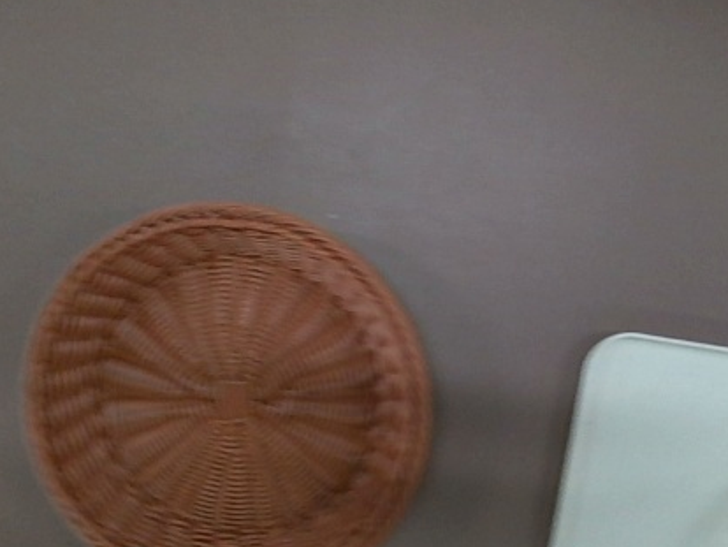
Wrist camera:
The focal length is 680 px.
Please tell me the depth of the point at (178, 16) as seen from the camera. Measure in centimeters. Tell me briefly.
53.5 centimeters from the camera.
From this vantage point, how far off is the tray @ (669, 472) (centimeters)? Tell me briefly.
Roughly 50.8 centimeters from the viewpoint.
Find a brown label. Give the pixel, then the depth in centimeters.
There isn't a brown label in this view.
